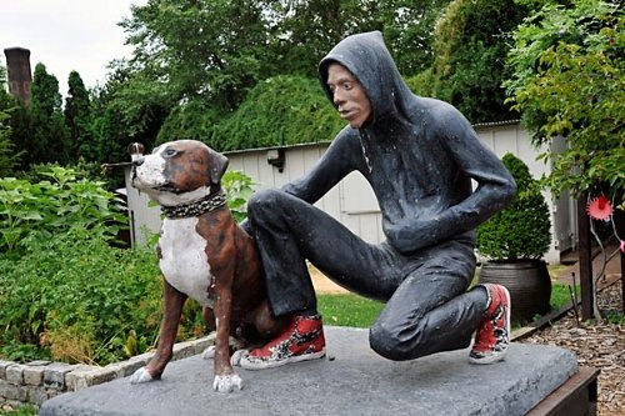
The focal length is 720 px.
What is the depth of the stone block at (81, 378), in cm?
410.5
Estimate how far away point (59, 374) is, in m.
4.246
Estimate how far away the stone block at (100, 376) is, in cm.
403.5
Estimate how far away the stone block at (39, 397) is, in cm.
435.2
